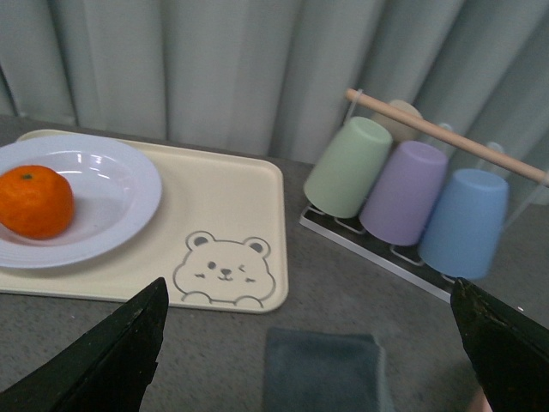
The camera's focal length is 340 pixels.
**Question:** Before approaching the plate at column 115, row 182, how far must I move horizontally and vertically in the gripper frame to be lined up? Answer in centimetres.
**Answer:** The gripper should go 22.9 cm left and 13.1 cm down.

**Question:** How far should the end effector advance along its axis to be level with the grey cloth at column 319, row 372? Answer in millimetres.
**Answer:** The grey cloth at column 319, row 372 is 128 mm ahead.

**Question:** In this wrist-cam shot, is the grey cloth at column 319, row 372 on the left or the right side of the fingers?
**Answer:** My answer: right.

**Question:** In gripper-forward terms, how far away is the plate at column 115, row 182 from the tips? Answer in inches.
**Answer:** Looks like 13.7 in.

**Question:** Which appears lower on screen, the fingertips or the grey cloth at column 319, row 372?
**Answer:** In the 2D image, the grey cloth at column 319, row 372 appears lower than the fingertips.

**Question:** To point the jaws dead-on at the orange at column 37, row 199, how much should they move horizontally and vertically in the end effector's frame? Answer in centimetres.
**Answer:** You'd move 24.6 cm left and 9.0 cm down.

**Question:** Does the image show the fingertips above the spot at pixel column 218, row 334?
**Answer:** Yes.

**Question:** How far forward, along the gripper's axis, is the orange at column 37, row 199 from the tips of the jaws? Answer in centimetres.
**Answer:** 22.1 cm forward.

